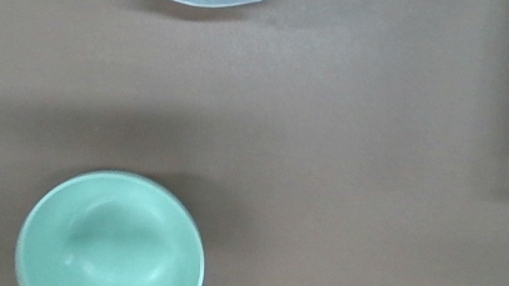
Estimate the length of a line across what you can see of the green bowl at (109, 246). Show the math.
Actual size ≈ 13.9 cm
Edges: (16, 262), (203, 262)
Size in the image = 203 - 16 = 187 px
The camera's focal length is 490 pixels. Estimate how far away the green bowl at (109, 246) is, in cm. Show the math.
Depth = focal length · actual size / size in the image = 490 · 13.9 / 187 = 36.4 cm
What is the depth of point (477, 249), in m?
0.382
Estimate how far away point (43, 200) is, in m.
0.348
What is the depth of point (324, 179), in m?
0.377
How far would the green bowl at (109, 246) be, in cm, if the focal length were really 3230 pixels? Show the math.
Depth = focal length · actual size / size in the image = 3230 · 13.9 / 187 = 240.1 cm
